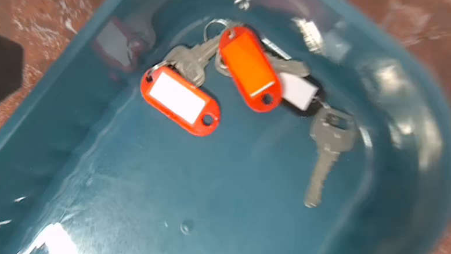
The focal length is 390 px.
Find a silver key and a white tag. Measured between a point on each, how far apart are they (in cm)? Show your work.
Silver key: at (331, 126), depth ≈ 22.1 cm
White tag: at (168, 92), depth ≈ 22.0 cm
Gap across the image ≈ 9.3 cm
Depth gap = 22.1 − 22.0 = 0.1 cm
Distance = √(gap across the image² + depth gap²) = √(9.3² + 0.1²) = 9.3 cm
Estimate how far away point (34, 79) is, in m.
0.228
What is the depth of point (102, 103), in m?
0.209
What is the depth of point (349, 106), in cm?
22.3
